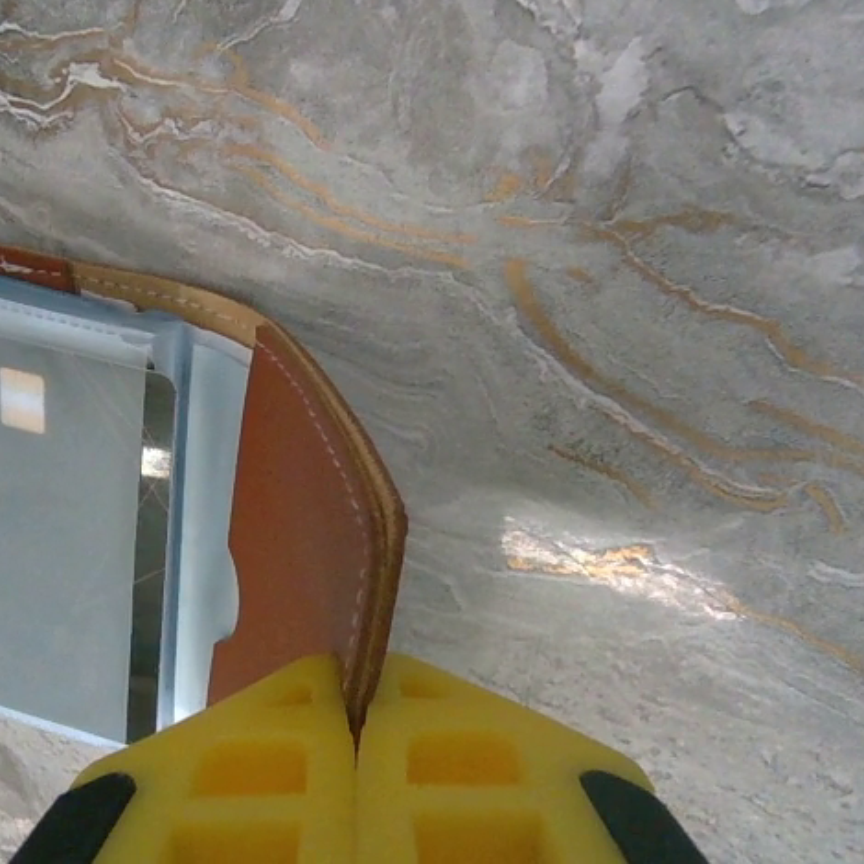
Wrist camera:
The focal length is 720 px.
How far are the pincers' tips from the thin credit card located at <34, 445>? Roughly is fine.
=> The fingertips are 8 cm from the thin credit card located at <34, 445>.
